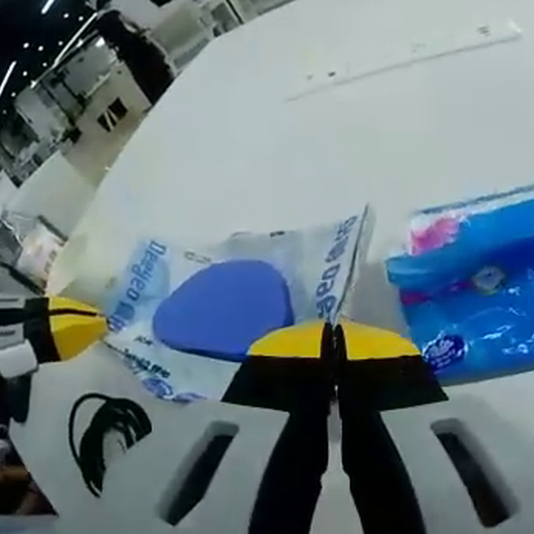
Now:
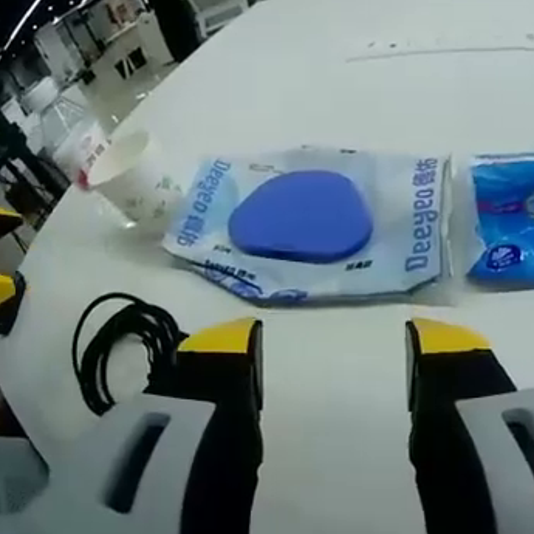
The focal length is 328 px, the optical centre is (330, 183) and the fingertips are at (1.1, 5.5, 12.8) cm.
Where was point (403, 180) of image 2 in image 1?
[319, 259]
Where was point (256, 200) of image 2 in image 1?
[185, 294]
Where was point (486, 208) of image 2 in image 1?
[421, 297]
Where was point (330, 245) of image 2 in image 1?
[242, 341]
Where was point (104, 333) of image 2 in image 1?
[94, 426]
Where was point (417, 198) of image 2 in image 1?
[321, 281]
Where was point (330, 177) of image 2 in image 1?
[252, 264]
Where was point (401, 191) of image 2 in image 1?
[315, 273]
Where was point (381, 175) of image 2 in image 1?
[302, 258]
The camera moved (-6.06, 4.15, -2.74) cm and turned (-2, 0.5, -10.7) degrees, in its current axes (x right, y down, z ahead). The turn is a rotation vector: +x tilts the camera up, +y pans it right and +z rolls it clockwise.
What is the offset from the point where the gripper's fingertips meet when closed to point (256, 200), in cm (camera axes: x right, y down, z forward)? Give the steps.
Match in image 1: (185, 294)
Lens distortion: too large to triangulate
Depth by eye ≈ 25.4 cm
Right of the camera ≈ -5.9 cm
Down from the camera ≈ 1.4 cm
From the fingertips = (right, down, depth) − fingertips = (-5.9, 1.4, 25.4) − (1.1, 5.5, 12.8) = (-7.0, -4.1, 12.6) cm
Between the fingers? no
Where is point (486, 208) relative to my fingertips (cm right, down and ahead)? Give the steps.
Match in image 1: (421, 297)
Lens distortion: too large to triangulate
Depth by eye ≈ 17.0 cm
Right of the camera ≈ 8.8 cm
Down from the camera ≈ 1.4 cm
From the fingertips = (right, down, depth) − fingertips = (8.8, 1.4, 17.0) − (1.1, 5.5, 12.8) = (7.7, -4.1, 4.2) cm
Between the fingers? no
